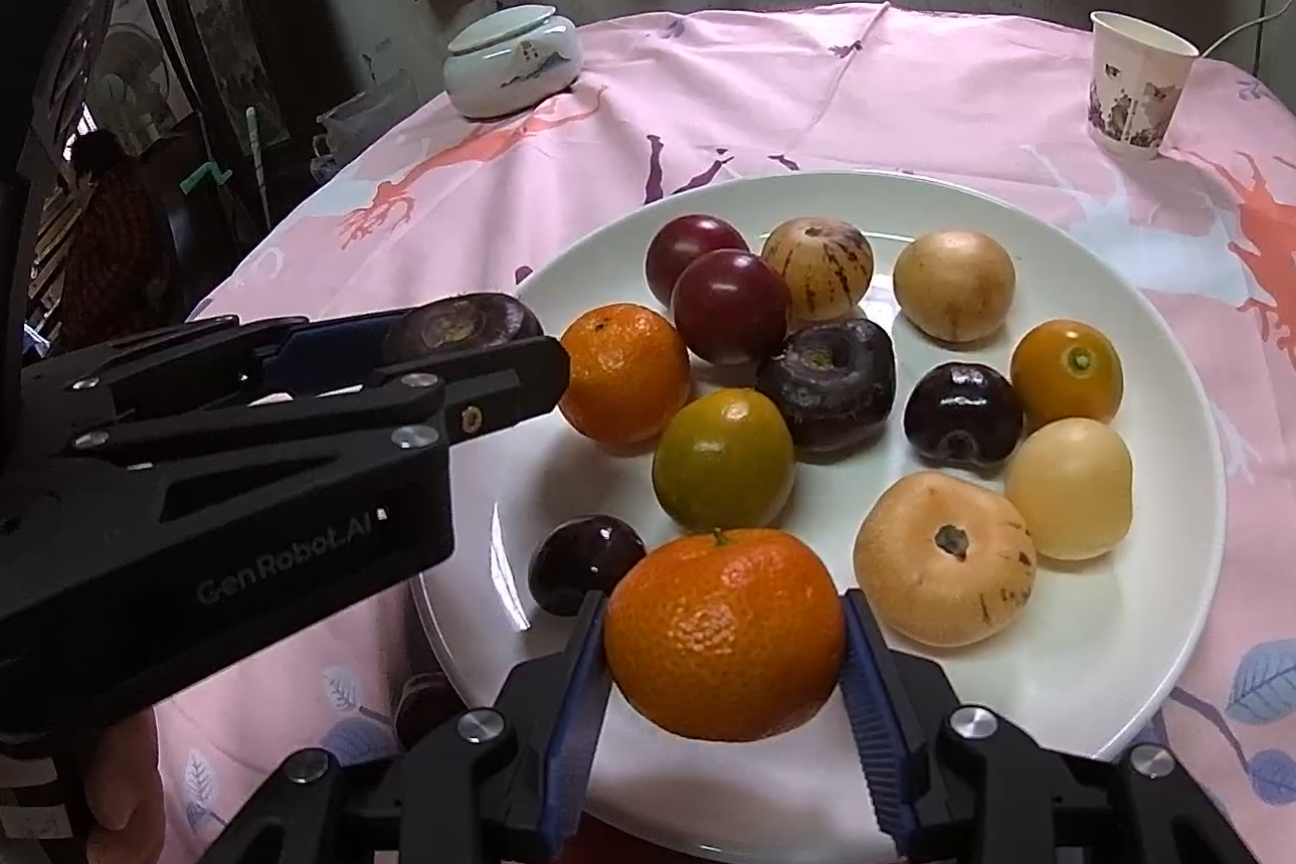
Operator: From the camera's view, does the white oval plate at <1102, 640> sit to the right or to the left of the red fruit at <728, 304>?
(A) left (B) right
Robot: B
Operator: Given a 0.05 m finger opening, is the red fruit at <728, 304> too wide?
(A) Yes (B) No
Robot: B
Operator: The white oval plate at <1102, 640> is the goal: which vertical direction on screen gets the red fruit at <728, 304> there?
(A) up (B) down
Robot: B
